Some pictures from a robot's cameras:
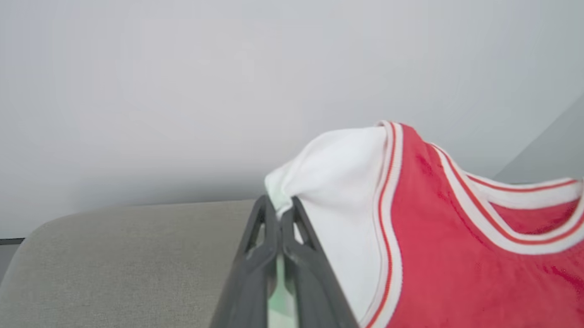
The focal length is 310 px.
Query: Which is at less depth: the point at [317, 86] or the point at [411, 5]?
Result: the point at [411, 5]
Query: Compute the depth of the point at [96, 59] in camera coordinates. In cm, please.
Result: 38.0 centimetres
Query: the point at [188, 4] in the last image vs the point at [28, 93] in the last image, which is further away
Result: the point at [28, 93] in the last image
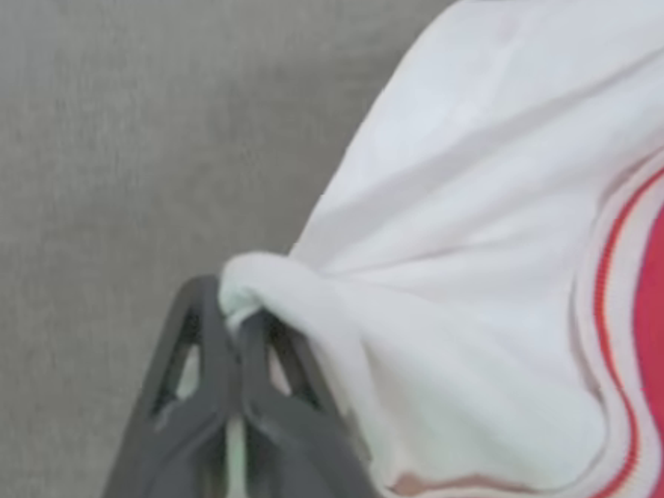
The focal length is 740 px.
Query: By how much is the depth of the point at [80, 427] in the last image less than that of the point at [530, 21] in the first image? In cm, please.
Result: 19.4 centimetres
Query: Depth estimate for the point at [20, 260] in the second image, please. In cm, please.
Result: 25.1 centimetres
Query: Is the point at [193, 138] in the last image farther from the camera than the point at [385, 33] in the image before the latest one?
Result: no
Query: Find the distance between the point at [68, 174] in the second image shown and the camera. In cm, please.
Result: 26.0 centimetres
